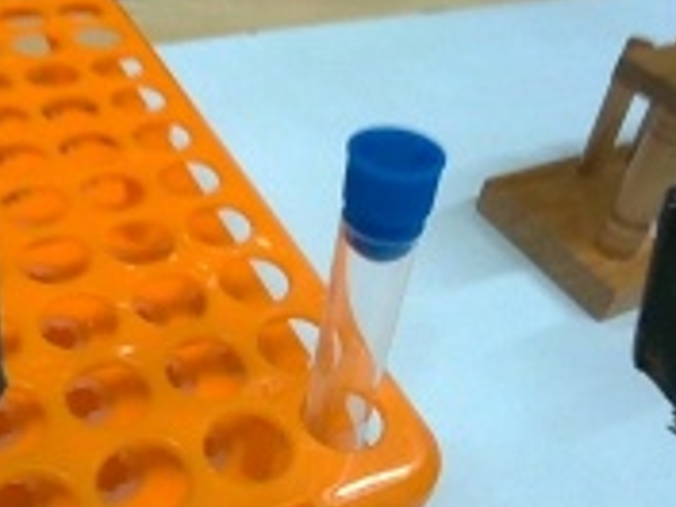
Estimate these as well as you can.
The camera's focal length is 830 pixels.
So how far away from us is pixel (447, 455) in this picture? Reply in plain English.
Pixel (447, 455) lies at roughly 24.2 centimeters from the camera.
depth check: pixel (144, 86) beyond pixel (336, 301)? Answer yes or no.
Yes
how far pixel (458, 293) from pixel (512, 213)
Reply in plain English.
In the real scene, pixel (458, 293) and pixel (512, 213) are separated by 4.4 centimeters, point to point.
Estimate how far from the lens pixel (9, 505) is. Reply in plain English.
The scene depth at pixel (9, 505) is 15.4 centimeters.
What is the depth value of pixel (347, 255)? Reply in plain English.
From the lens, pixel (347, 255) is about 15.2 centimeters away.
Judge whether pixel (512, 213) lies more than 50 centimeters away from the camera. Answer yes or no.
No
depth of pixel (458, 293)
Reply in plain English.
Along the camera's viewing axis, pixel (458, 293) is 29.6 centimeters out.
